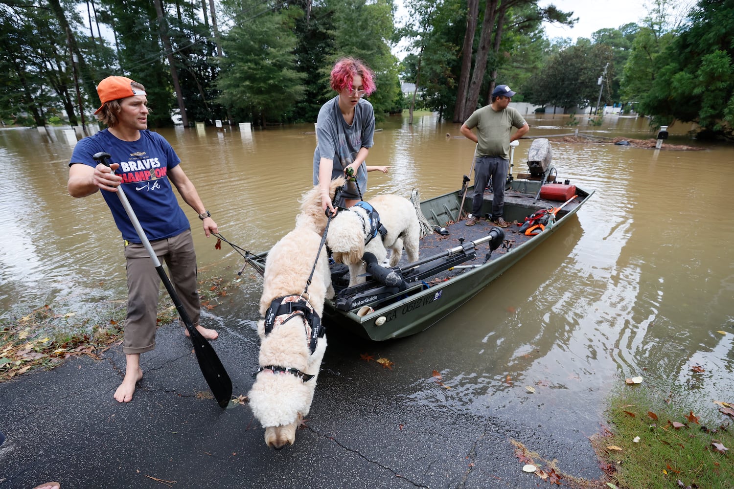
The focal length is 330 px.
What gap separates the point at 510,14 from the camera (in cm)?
3250

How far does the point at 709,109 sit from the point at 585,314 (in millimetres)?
21925

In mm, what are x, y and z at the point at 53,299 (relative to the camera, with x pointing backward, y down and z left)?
(-4500, 759, 4329)

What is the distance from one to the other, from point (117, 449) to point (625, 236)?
27.6 ft

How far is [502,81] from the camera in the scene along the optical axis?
41.8 meters

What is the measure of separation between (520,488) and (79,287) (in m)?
5.97

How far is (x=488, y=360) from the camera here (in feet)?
11.8

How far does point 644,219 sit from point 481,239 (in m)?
5.92

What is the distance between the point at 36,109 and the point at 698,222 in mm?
43725

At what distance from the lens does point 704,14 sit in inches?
696

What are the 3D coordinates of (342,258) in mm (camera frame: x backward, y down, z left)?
(-2918, 125, 217)

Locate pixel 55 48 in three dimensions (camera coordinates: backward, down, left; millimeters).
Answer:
(-28516, -17170, 27263)

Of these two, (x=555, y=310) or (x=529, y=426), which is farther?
(x=555, y=310)

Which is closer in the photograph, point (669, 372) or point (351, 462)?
point (351, 462)

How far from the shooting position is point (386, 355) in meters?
3.53

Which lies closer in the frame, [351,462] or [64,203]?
[351,462]

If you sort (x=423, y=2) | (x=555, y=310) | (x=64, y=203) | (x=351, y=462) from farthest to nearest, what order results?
1. (x=423, y=2)
2. (x=64, y=203)
3. (x=555, y=310)
4. (x=351, y=462)

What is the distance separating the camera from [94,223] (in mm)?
7371

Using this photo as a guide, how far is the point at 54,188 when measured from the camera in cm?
1010

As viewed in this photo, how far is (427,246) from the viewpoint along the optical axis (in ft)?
18.1

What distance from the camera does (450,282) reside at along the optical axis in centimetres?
345

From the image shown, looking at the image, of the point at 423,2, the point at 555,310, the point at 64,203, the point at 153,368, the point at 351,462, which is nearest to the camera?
the point at 351,462

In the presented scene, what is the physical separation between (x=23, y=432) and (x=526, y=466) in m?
3.83
